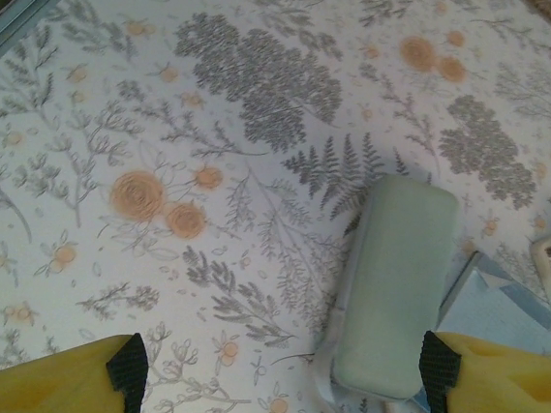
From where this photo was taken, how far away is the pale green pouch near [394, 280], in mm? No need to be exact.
281
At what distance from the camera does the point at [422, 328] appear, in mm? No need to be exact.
281
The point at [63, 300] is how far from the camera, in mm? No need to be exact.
264
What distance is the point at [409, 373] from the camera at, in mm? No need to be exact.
273
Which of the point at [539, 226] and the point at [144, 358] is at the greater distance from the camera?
point at [539, 226]
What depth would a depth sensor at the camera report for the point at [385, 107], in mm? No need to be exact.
362
